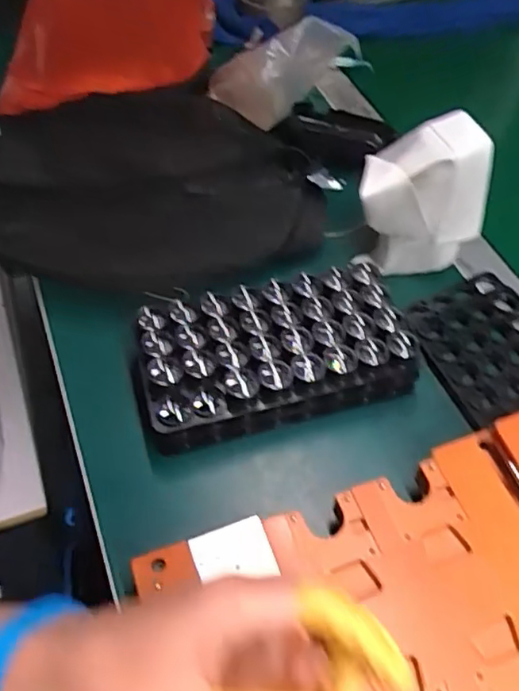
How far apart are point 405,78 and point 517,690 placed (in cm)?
77.5

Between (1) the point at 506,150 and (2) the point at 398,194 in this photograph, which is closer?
(2) the point at 398,194

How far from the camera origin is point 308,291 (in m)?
0.451

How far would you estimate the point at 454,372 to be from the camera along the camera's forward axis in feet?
1.531

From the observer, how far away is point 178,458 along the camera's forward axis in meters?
0.434

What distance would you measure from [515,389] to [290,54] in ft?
1.082

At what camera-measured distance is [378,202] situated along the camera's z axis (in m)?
0.469

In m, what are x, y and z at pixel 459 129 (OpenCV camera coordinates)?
(0.149, -0.161, 0.457)

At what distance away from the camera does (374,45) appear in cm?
78.8

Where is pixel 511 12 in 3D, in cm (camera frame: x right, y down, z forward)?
(32.1, -42.5, 78.2)

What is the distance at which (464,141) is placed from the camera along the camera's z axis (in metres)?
0.448

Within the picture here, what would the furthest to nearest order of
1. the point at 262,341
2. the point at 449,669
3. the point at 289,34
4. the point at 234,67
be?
the point at 234,67
the point at 289,34
the point at 262,341
the point at 449,669

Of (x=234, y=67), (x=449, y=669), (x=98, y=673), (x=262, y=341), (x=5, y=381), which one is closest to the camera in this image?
(x=98, y=673)

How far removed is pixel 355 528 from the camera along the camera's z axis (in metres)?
0.370

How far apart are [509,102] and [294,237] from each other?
58.0cm

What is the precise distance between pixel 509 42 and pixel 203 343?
2.167 ft

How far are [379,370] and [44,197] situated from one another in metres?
0.329

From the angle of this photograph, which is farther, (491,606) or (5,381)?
(5,381)

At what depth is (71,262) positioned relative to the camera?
491 millimetres

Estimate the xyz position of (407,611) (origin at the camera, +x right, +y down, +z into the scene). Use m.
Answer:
(0.084, 0.151, 0.342)

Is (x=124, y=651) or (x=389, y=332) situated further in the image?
(x=389, y=332)

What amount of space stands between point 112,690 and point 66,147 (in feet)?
1.567

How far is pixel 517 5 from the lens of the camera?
77.6 cm
